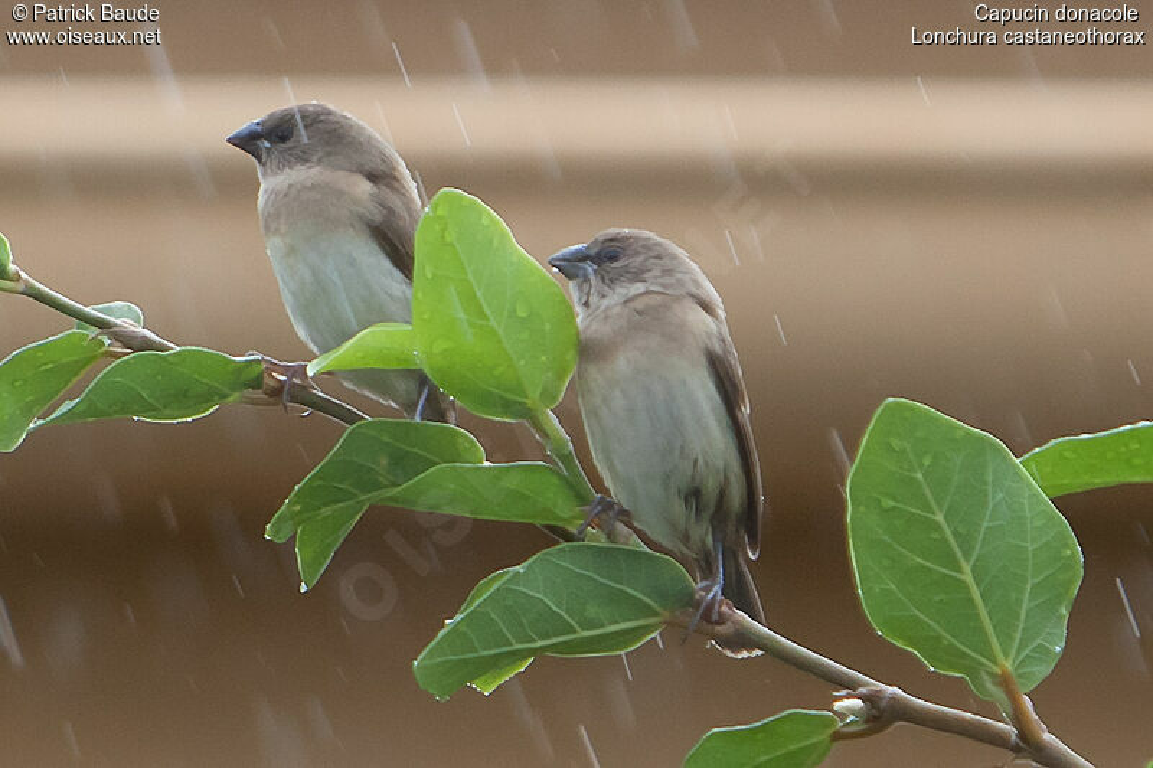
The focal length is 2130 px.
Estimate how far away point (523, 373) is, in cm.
46.6
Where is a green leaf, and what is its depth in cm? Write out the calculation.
Pixel: (960, 549)
Opposite edges: (879, 408), (1035, 685)
Span in the image = √((1035 − 879)² + (685 − 408)²) = 318 px
Physical span ≈ 6.5 cm
Depth = focal length × physical span / span in the image = 2130 × 6.5 / 318 = 43.5 cm
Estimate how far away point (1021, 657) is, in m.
0.444
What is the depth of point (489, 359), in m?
0.462
